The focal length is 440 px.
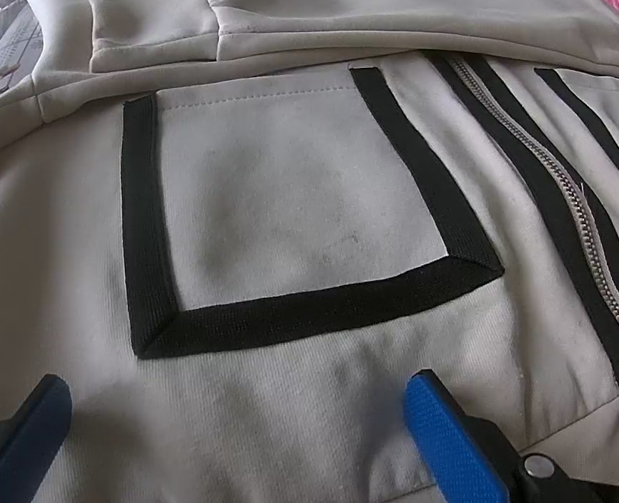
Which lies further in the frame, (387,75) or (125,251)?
(387,75)

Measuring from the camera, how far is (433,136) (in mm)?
165

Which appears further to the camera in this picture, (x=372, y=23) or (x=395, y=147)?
(x=372, y=23)

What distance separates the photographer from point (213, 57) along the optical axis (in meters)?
0.185

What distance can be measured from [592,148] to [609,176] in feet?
0.059

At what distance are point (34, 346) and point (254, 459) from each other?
70 millimetres

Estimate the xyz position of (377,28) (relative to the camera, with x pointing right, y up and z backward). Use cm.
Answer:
(3.9, 11.4, -20.5)

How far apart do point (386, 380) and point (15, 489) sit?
0.305 feet

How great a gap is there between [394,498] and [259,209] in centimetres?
9.3

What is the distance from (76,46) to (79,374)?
0.550 ft

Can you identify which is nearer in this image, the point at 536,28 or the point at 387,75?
the point at 387,75

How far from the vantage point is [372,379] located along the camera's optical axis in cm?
11.0

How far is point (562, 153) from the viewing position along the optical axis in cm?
17.5

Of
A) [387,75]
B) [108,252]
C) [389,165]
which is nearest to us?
[108,252]

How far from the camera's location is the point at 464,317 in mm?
121

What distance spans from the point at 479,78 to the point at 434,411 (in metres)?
0.177

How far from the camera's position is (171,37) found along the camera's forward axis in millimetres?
181

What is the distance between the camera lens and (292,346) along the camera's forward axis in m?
0.115

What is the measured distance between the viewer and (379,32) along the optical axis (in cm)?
20.0

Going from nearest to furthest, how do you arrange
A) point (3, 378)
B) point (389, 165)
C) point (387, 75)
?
point (3, 378), point (389, 165), point (387, 75)

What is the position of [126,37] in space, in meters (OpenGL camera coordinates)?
(-0.086, 0.107, -0.185)

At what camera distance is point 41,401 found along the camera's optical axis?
0.274ft

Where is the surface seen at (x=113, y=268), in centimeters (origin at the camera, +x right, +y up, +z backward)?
(-5.9, -0.5, -12.4)
